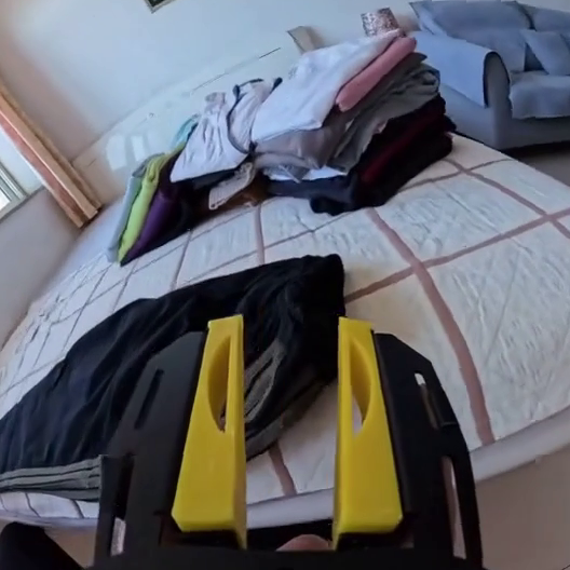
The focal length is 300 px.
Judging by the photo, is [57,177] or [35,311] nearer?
[35,311]

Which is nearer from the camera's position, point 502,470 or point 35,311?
point 502,470

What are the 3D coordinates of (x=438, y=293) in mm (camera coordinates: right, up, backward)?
(147, -2, -271)

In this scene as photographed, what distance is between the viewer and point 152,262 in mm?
728

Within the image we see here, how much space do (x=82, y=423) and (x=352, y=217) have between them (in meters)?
0.506

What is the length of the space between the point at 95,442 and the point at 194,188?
0.590 meters

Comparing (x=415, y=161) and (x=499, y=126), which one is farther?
(x=499, y=126)

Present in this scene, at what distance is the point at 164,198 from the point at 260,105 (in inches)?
11.72

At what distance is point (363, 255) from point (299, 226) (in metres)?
0.177

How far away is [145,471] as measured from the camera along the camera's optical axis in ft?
0.195

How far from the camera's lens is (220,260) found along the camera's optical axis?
1.778 feet

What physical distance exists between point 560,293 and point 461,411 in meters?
0.150

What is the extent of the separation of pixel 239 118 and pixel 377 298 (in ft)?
1.688

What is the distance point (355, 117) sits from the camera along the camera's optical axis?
41.1 cm

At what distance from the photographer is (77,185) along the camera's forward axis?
201.3 centimetres

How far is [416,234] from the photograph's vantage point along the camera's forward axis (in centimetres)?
35.5

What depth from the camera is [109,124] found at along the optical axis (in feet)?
6.455

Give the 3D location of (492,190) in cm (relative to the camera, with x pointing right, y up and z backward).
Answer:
(28.7, 14.9, -36.6)

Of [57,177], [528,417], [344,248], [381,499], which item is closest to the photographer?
[381,499]

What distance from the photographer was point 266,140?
0.532m

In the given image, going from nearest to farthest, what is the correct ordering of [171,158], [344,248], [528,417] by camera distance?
1. [528,417]
2. [344,248]
3. [171,158]

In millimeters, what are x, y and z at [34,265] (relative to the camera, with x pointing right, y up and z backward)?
(-1590, 225, -1571)

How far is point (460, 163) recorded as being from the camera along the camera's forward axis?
46.9 centimetres
